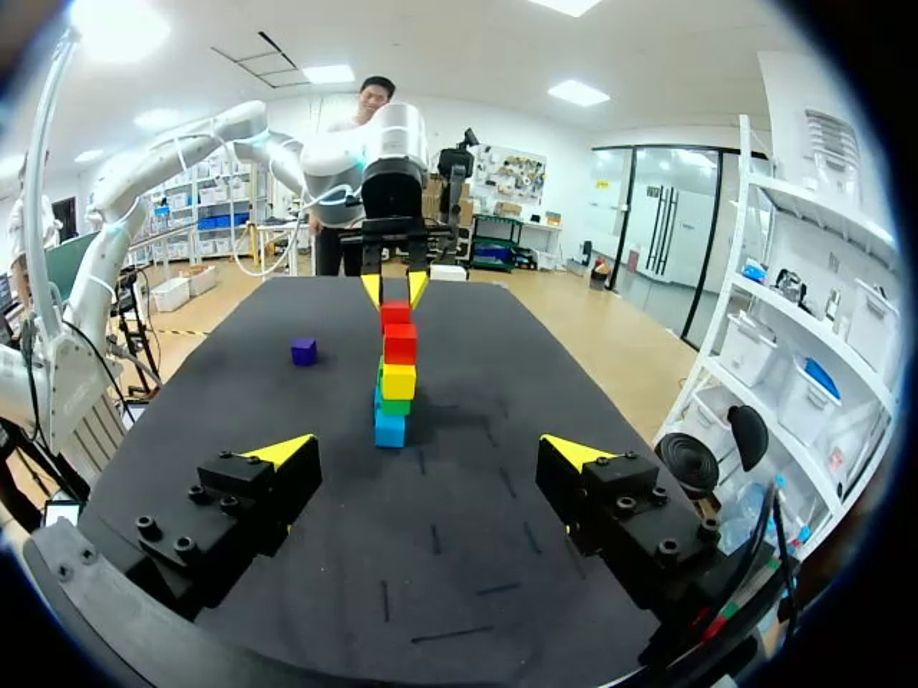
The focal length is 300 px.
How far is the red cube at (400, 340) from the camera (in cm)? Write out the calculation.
Actual size: about 3.8 cm
Edges: (400, 324), (400, 364)
Size in pixels = 364 - 324 = 40 px
Depth = focal length * actual size / size in pixels = 300 * 3.8 / 40 = 28.5 cm
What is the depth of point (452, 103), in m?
3.548
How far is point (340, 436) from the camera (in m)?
0.308
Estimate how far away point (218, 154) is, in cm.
298.7
